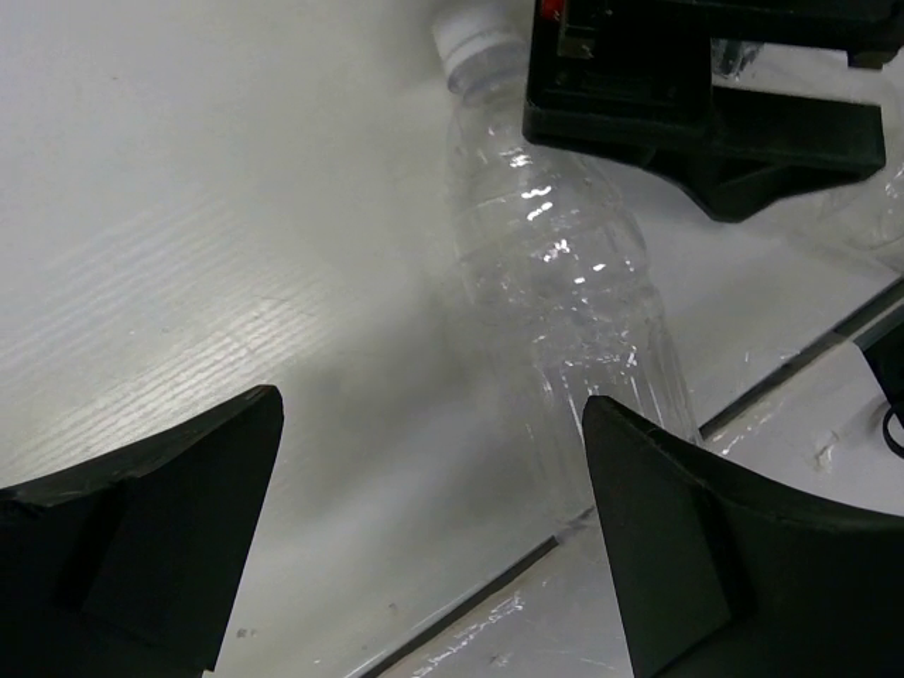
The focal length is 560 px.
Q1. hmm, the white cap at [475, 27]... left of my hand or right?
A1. Right.

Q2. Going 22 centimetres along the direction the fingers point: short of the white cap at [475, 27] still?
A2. No.

